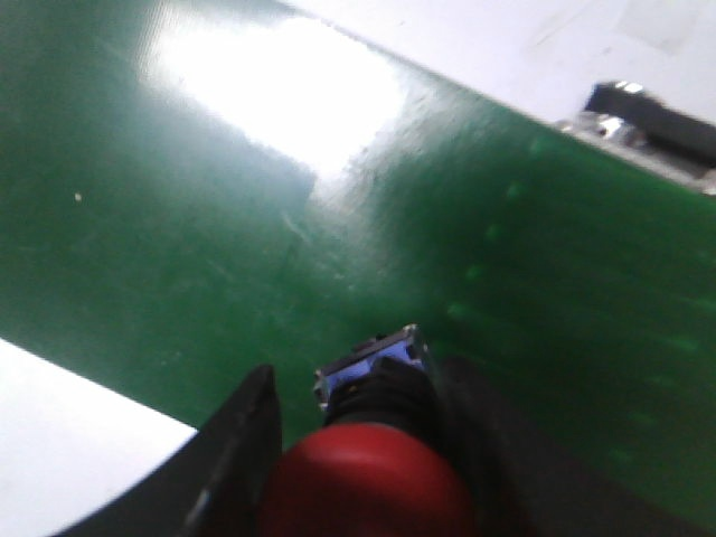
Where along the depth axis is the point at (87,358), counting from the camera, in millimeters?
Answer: 205 mm.
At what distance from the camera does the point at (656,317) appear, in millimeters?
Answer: 184 mm.
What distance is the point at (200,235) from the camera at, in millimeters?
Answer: 195 mm.
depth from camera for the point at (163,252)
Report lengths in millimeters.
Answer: 197 mm.
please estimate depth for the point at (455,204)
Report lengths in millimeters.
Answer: 185 mm.
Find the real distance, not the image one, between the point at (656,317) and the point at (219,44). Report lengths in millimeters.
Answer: 171 mm.
